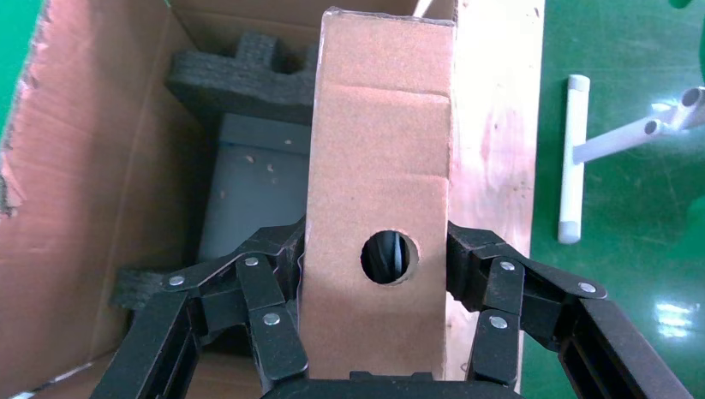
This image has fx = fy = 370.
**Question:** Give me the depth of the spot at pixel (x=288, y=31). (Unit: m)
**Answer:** 0.481 m

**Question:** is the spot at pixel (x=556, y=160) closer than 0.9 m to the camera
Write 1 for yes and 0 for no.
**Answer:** 0

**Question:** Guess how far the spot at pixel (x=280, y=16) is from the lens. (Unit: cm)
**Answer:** 46.6 cm

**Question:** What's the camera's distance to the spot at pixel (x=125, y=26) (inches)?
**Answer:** 14.4 in

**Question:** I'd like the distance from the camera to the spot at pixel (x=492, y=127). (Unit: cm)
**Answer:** 120.8 cm

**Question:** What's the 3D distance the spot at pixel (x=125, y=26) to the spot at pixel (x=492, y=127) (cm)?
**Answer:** 108.1 cm

